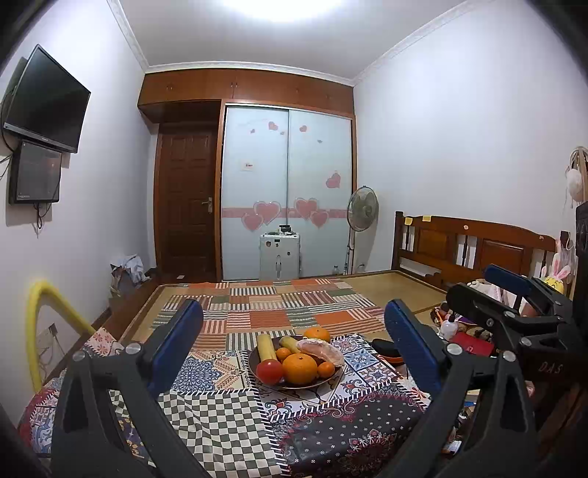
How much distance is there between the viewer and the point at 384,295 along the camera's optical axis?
130.9 cm

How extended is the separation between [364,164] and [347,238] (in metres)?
0.872

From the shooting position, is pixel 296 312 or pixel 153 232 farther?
pixel 153 232

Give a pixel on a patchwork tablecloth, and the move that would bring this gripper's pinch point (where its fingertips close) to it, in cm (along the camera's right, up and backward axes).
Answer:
(213,415), offset (-13.6, -26.4, -14.1)

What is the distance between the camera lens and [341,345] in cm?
51.1

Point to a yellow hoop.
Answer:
(40, 331)

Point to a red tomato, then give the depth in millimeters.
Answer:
(269,371), 335 millimeters

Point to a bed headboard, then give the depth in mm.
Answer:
[470, 250], 1132 mm

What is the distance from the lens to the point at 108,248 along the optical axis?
149.2 centimetres

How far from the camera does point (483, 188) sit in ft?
3.261

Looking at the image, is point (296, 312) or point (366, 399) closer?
point (366, 399)

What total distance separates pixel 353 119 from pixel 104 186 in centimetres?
274.0

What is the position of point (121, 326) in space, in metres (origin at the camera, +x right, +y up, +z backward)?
(-0.740, -0.383, -0.694)

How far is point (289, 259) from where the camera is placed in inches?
80.09

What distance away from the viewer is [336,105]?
2.347 m

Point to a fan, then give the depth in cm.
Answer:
(362, 213), 201.5 cm

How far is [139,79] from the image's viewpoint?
1.562m

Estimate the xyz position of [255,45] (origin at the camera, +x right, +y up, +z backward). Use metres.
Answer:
(-0.391, 1.930, -1.648)

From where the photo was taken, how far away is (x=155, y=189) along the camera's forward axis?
2.493 m

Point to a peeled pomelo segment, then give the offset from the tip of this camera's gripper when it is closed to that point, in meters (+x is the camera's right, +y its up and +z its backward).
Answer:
[320, 351], offset (0.052, -0.194, -0.279)

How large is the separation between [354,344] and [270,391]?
0.254 m

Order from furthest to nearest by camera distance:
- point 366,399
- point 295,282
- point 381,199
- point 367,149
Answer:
point 367,149 > point 381,199 > point 295,282 > point 366,399

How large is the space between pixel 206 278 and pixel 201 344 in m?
2.008
